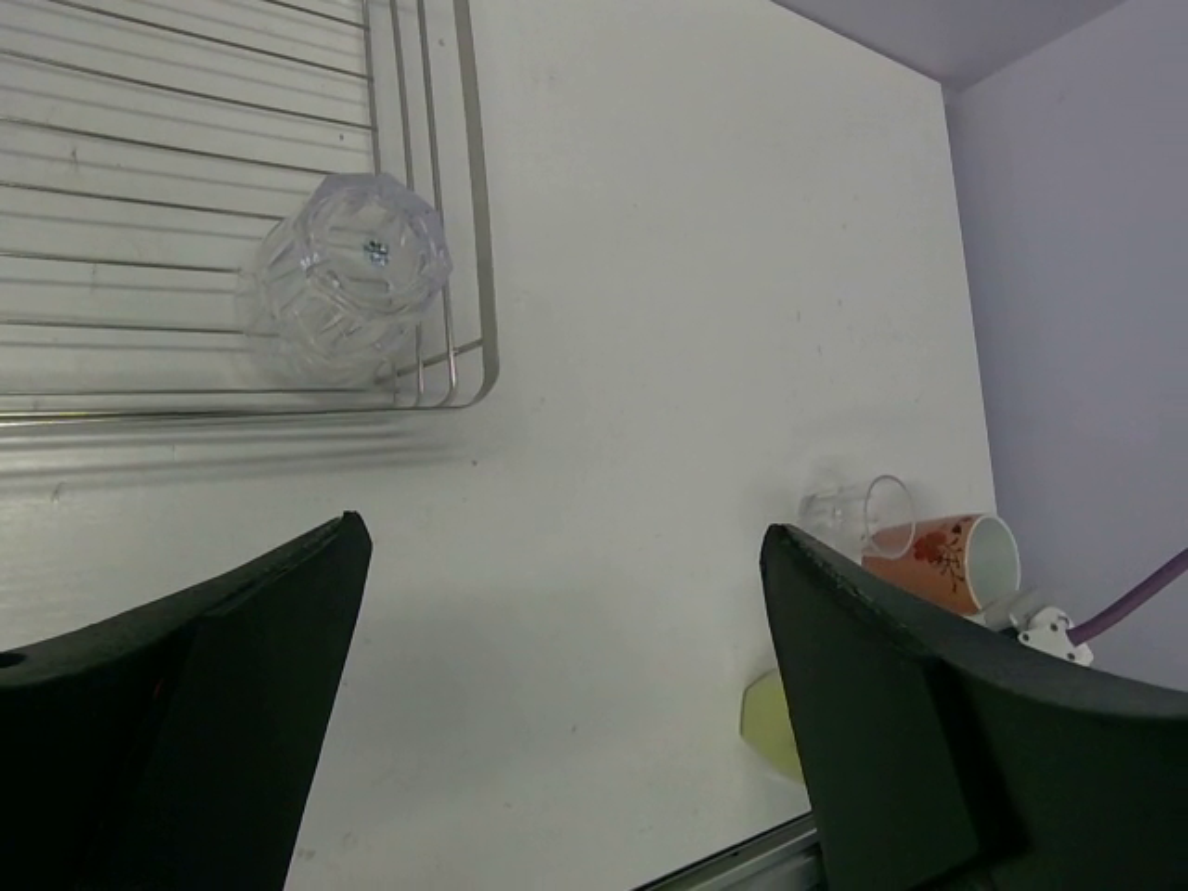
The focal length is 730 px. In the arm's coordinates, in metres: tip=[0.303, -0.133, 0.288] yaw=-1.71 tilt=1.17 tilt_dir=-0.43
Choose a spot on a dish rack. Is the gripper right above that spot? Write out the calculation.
Dish rack: pixel (171, 129)
Going straight down, the gripper lands at: (278, 568)
Gap right in the image ≈ -0.075 m
Gap up in the image ≈ 0.219 m
Image right, in the arm's axes = (cos(yaw), sin(yaw)) = (cos(-1.71), sin(-1.71)) = (-0.139, -0.990)
Image up, in the arm's axes = (-sin(yaw), cos(yaw)) = (0.990, -0.139)
Move = gap right * image right + gap up * image up = -0.075 * (-0.139, -0.990) + 0.219 * (0.990, -0.139) = (0.227, 0.044) m
New position = tip + move = (0.303, -0.133) + (0.227, 0.044) = (0.530, -0.089) m
Length of the move = sqrt(0.227^2 + 0.044^2) = 0.231 m
Lined up (within 0.02 m)? 0.231 >= 0.02, so no
